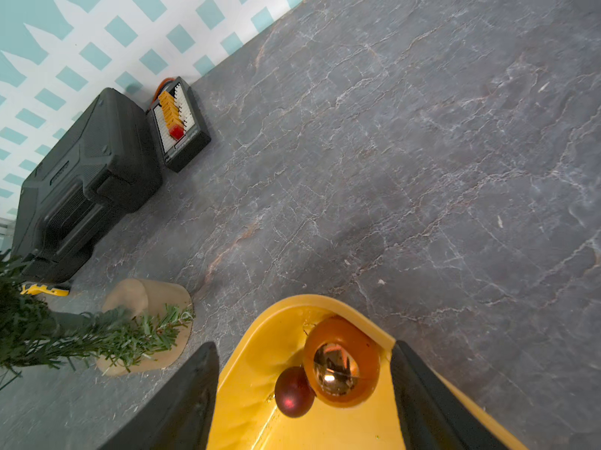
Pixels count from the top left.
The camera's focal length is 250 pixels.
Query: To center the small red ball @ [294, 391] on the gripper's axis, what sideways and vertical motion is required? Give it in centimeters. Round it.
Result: 1 cm to the left, 8 cm down
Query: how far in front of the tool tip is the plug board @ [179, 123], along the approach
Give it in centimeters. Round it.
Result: 31 cm
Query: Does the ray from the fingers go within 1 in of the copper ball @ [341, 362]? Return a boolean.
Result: false
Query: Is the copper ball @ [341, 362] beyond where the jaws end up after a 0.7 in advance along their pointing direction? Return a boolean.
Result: true
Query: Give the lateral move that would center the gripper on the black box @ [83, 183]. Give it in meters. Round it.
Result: 0.28 m to the left
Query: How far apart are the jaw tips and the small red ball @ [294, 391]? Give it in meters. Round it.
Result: 0.09 m
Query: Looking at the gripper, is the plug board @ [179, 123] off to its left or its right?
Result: left
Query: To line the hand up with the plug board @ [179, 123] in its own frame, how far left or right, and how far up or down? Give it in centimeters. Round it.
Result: 18 cm to the left, 4 cm up
